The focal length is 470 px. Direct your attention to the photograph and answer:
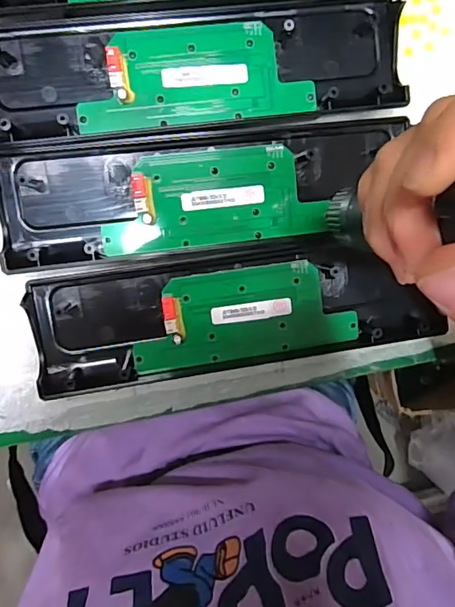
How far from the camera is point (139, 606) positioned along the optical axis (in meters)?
0.235

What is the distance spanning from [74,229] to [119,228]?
0.093 ft

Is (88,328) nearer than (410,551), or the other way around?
(410,551)

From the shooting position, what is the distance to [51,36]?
0.261m

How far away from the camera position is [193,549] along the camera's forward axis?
259 mm

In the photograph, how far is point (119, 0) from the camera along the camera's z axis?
0.864 ft

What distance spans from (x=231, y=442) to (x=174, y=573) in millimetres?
137

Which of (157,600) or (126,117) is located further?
(126,117)

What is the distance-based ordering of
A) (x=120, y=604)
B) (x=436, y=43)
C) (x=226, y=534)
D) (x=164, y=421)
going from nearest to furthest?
1. (x=120, y=604)
2. (x=226, y=534)
3. (x=436, y=43)
4. (x=164, y=421)

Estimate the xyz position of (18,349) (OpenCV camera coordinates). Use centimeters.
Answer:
(-12.5, 2.7, 28.5)

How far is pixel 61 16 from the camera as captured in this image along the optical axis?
0.261 meters

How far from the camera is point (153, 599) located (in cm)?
23.8

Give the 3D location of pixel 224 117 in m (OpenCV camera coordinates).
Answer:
(-0.002, -0.110, 0.275)

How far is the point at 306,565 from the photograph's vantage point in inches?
9.22

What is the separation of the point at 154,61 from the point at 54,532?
0.979 ft

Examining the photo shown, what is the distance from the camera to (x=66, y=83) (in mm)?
268

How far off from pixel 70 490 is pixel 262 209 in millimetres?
291

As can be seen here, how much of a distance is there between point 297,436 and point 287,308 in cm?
15.5

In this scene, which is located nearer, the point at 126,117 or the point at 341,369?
the point at 126,117

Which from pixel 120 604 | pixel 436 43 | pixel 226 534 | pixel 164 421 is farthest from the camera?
pixel 164 421

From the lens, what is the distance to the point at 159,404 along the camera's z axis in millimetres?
300

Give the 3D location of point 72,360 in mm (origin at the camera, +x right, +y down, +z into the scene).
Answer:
(-93, 34, 284)

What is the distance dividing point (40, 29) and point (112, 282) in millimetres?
146
